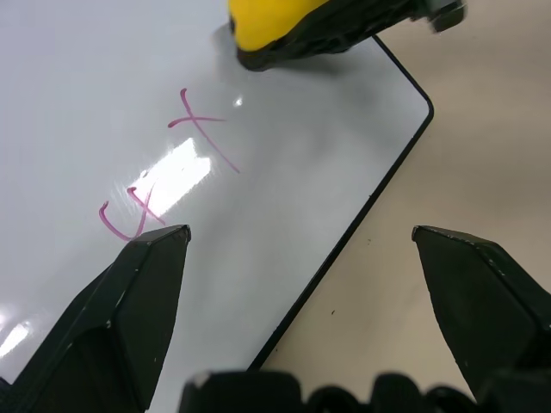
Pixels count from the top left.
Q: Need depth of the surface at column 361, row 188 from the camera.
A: 0.20 meters
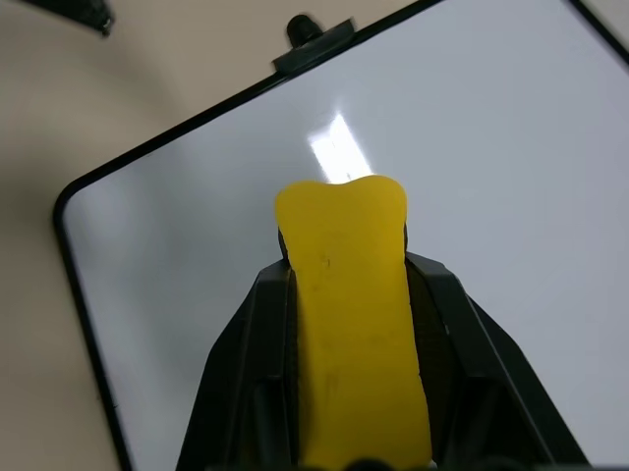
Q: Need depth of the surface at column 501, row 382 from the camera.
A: 0.06 meters
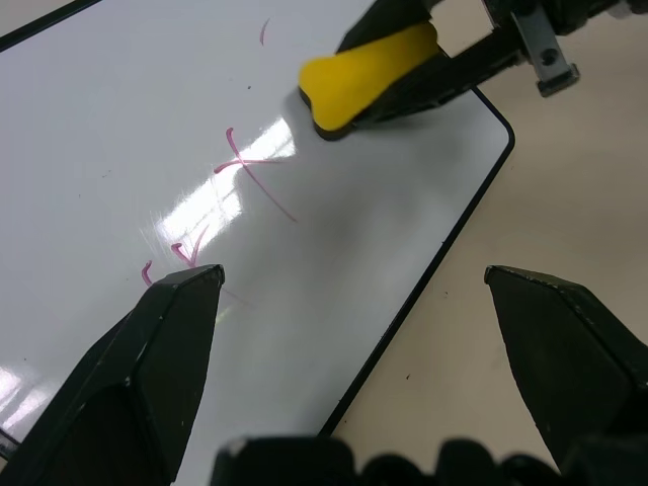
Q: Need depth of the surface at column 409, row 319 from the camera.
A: 0.19 meters
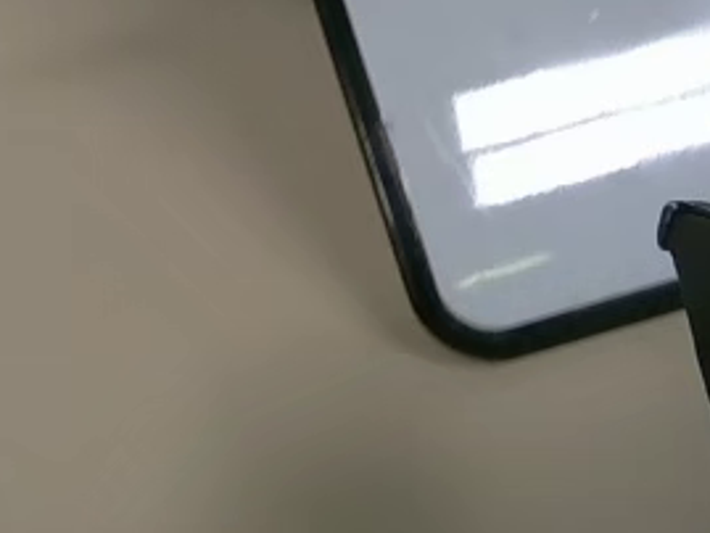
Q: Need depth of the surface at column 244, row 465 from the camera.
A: 0.18 meters
